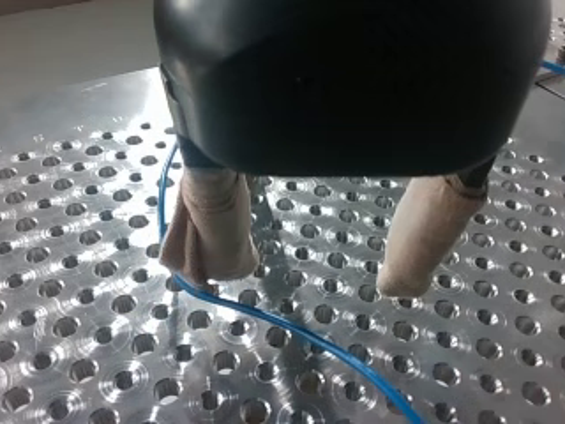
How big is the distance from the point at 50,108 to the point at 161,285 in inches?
5.87

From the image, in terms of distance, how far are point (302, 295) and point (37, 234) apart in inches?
4.35

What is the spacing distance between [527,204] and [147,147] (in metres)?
0.184

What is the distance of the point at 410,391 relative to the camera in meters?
0.170

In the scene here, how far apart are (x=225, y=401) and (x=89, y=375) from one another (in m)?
0.044

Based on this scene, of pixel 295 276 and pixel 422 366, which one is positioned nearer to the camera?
pixel 422 366

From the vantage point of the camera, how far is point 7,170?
0.251 m

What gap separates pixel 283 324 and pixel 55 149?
15.4 centimetres

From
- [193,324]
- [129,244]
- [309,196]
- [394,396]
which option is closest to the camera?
[394,396]

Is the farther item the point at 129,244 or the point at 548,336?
the point at 129,244

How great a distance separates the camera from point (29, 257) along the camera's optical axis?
21.0 cm

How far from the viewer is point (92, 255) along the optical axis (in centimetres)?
21.1

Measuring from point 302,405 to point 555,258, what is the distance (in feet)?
0.411

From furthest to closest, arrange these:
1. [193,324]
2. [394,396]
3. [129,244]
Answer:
1. [129,244]
2. [193,324]
3. [394,396]

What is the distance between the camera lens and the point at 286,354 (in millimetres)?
179

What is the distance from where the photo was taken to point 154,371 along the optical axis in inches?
6.78

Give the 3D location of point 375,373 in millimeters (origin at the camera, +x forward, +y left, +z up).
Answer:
(171, -30, -52)

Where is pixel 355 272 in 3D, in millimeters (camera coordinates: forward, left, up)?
(209, -29, -24)

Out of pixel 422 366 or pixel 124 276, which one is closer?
pixel 422 366

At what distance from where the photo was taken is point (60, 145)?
26.8cm

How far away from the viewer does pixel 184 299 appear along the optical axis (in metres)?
0.196

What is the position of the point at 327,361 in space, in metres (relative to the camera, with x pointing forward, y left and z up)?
(0.177, -0.015, -0.050)

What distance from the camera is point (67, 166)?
0.837 feet
